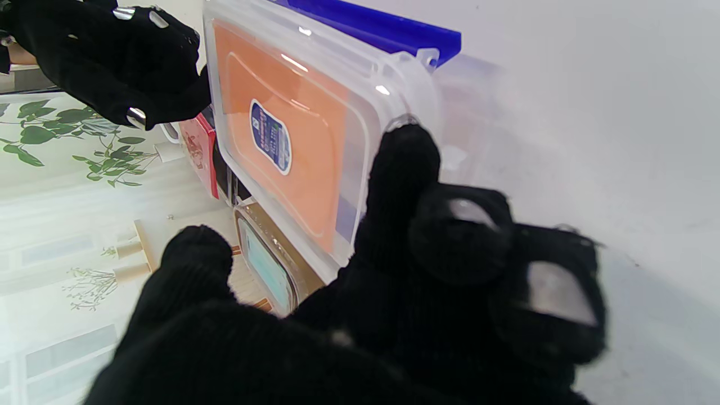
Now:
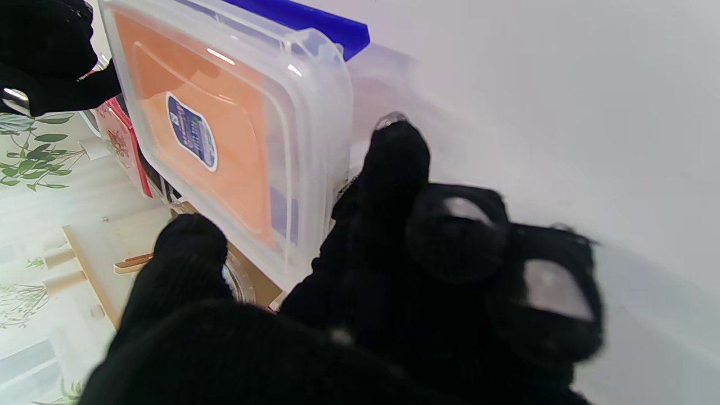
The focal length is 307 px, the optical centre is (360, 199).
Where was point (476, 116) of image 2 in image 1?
[576, 128]
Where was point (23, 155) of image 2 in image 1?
[108, 154]
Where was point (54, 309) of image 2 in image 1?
[120, 295]
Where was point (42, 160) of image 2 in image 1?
[122, 159]
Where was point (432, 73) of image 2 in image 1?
[527, 82]
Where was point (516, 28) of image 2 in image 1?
[635, 33]
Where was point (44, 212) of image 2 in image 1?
[120, 206]
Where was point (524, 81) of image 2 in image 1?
[641, 91]
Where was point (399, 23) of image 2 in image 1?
[493, 31]
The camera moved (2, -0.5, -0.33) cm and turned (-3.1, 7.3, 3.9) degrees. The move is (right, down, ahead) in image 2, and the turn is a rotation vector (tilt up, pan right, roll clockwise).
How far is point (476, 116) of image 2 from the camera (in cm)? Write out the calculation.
In image 1: (576, 128)
Lens distortion: small
Without the rotation = (576, 128) rotated by (3.1, -7.3, -3.9) degrees = (519, 104)
Parallax in x = 519 - 476 = 43 px
Pixels from centre = 519 - 360 = 159 px
Depth = (focal length * move right - pixels from centre * move ahead) / parallax = (307 * 2 - 159 * (-0.33)) / 43 = (614 - (-52.47)) / 43 = 666.47 / 43 = 15.5 cm
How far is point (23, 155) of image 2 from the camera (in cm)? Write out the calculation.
In image 1: (108, 154)
Lens distortion: too large to triangulate
Depth ≈ 64.5 cm
